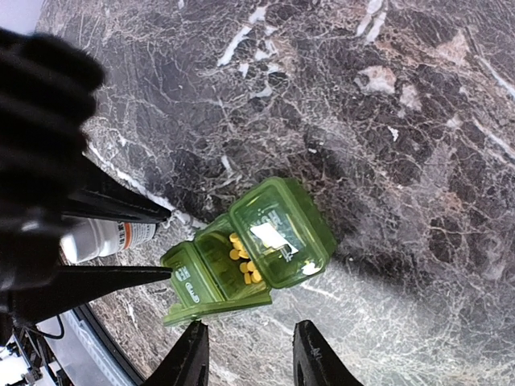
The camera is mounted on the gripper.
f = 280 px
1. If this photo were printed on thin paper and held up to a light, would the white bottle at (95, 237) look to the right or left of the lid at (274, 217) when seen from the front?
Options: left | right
left
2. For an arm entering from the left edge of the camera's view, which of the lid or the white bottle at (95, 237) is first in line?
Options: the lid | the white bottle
the white bottle
